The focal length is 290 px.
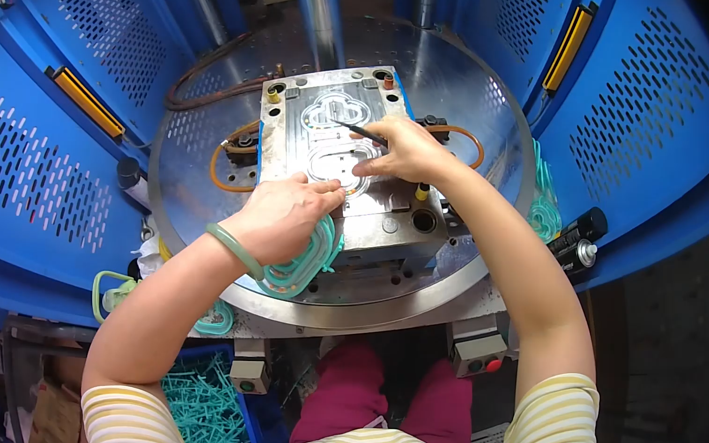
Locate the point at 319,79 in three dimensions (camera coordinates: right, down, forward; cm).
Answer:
(-5.7, -26.4, 48.3)

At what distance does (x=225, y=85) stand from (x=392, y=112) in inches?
23.69

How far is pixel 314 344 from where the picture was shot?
105.8cm

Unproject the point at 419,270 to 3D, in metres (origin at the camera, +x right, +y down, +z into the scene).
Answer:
(0.123, 0.090, 0.524)

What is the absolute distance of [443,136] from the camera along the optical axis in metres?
0.624

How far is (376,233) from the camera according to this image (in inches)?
14.43

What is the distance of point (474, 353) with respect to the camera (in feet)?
1.898

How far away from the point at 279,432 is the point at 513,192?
1.133 m

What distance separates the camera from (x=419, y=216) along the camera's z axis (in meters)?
0.375

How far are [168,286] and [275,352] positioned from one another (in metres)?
1.021

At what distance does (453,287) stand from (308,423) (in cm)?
41.7

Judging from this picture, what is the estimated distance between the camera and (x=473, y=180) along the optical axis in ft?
0.931

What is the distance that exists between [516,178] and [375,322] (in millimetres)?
459

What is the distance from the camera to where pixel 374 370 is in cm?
60.8

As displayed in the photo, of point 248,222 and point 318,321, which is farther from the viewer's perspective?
point 318,321

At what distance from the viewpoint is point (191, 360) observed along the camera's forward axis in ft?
2.713

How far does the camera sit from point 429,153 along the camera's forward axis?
303 millimetres

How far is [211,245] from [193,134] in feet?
2.012

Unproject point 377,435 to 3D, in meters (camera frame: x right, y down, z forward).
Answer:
(0.037, 0.258, 0.279)
